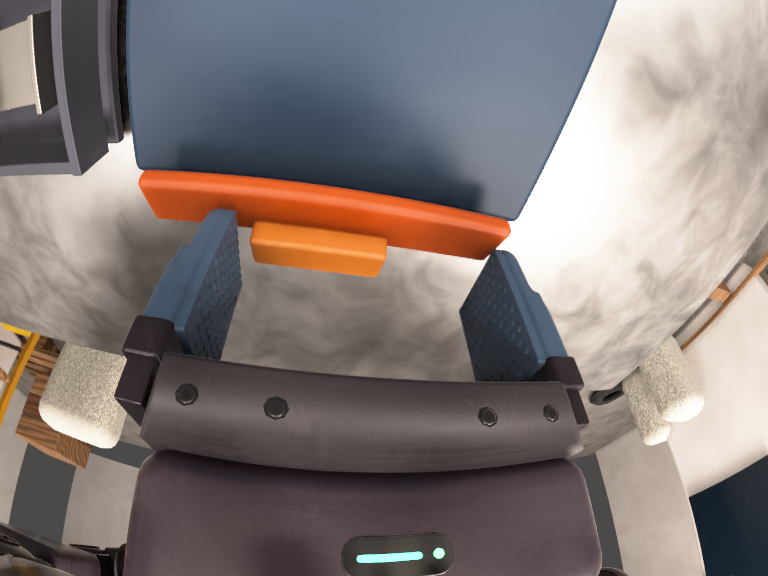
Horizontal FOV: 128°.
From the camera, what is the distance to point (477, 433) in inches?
2.51

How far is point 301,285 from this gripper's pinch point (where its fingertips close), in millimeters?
151

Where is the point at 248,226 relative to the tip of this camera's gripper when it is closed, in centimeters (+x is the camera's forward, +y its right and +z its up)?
(-1.0, -4.3, 1.5)

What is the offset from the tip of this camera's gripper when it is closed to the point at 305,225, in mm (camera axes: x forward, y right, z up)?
(-10, -20, 14)

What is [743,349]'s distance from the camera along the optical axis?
1.394 meters

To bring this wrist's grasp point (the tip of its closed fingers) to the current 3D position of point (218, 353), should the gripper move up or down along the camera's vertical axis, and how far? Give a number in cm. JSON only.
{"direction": "down", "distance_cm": 3.0}

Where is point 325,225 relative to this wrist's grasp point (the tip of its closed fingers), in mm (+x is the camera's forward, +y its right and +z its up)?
(-10, -13, 14)

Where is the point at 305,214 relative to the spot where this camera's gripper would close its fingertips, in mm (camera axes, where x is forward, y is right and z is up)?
(-17, -19, 17)

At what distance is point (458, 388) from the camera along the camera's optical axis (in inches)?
2.79

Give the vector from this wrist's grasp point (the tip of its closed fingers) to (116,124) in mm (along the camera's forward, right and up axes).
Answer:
(16, -154, 91)

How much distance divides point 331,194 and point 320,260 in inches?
1.04

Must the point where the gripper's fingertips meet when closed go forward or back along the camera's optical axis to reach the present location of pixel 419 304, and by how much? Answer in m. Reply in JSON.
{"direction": "forward", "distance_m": 0.163}

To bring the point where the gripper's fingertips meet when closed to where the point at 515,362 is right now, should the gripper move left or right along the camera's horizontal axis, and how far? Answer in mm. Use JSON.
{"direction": "right", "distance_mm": 51}

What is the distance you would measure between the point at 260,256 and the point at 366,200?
0.045m

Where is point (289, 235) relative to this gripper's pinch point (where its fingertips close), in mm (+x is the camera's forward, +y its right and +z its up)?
(-14, -25, 10)

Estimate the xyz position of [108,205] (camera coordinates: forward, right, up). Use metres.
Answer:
(0.197, -0.210, 0.063)

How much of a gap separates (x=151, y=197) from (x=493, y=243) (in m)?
0.130

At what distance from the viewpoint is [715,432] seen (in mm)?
1474

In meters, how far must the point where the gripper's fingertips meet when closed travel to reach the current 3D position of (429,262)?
0.136

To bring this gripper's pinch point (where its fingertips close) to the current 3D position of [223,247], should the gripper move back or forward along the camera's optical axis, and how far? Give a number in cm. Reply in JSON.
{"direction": "back", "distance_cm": 3.2}
